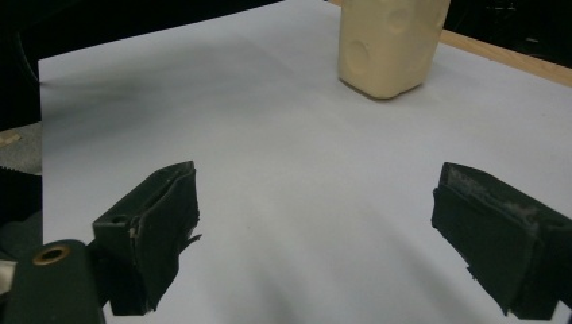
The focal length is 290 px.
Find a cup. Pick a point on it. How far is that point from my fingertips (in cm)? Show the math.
Where the fingertips would meet: at (308, 178), depth ≈ 11.2 cm
Cup: at (387, 43), depth ≈ 26.4 cm
Forward = object depth − fingertip depth = 26.4 − 11.2 = 15.2 cm
Right of the fingertips ≈ 8.4 cm
Down from the fingertips ≈ -11.3 cm
Straight-line distance = √(forward² + right² + down²) = √(15.2² + 8.4² + (-11.3)²) = 20.7 cm
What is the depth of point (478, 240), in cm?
7.6
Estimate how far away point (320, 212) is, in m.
0.21
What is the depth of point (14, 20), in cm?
27.1
